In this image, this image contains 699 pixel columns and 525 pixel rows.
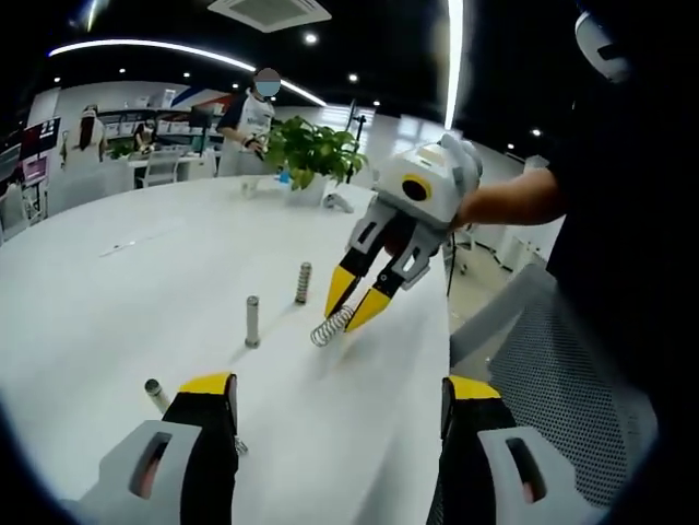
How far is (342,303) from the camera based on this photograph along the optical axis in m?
0.21

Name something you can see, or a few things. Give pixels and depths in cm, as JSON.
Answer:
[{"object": "person", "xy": [249, 121], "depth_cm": 107.0}, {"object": "potted plant", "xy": [311, 148], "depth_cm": 70.4}]

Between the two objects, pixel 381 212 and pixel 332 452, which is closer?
pixel 332 452

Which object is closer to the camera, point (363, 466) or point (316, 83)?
point (363, 466)

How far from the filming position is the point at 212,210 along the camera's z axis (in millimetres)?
563

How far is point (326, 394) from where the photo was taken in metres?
0.19

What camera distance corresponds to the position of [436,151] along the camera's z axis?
0.535 feet

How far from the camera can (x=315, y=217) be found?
69.7 cm

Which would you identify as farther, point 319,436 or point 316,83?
point 316,83

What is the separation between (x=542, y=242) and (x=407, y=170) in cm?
407.7

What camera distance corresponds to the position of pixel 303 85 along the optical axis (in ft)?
12.24

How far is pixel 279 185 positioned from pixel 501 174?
490.3 cm

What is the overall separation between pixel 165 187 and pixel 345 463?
3.709 feet

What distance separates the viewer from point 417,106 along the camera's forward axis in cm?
355.7

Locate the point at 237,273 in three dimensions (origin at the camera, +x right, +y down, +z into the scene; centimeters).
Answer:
(-16.3, 0.4, 32.4)

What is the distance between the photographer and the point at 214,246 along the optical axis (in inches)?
15.04

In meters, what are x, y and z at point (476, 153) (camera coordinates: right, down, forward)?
(0.112, -0.099, 0.154)

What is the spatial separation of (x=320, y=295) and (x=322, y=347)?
100 millimetres
